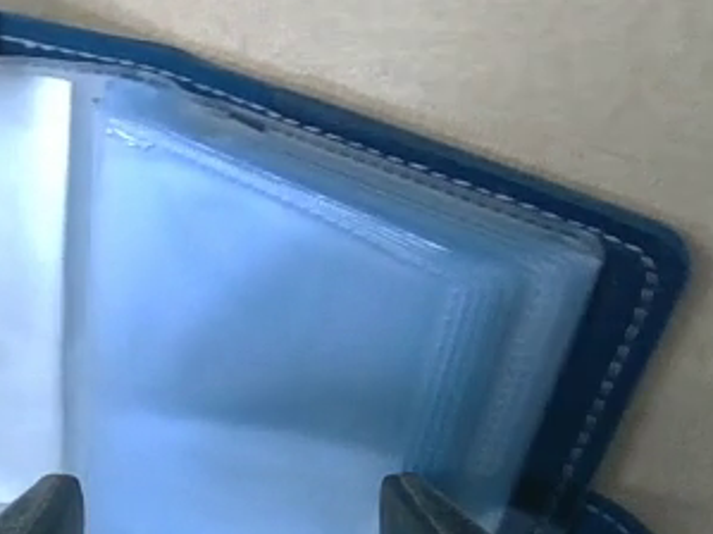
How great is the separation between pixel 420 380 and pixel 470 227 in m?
0.021

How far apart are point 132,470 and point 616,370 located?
3.11 inches

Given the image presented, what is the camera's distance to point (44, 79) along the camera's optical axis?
0.145 metres

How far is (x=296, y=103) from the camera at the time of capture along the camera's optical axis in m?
0.143

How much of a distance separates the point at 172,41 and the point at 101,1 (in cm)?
1.3

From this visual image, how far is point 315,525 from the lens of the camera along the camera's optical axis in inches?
6.10

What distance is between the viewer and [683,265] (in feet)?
0.427

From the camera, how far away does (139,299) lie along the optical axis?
0.152 m

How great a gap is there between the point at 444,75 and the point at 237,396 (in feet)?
0.178

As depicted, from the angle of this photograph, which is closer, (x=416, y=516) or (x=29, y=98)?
(x=416, y=516)

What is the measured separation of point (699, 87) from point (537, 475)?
0.055m

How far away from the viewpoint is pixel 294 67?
14.2cm

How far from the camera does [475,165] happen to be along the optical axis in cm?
13.6

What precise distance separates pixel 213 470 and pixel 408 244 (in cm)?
5.4

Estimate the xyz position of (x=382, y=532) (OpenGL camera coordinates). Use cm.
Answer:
(0.4, -3.9, -14.8)

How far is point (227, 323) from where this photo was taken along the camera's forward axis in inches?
5.79

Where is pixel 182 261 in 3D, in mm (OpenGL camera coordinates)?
(-25, 1, -146)

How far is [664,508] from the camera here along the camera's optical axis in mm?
148

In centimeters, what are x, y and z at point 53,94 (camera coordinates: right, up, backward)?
(-4.3, 2.4, -14.5)
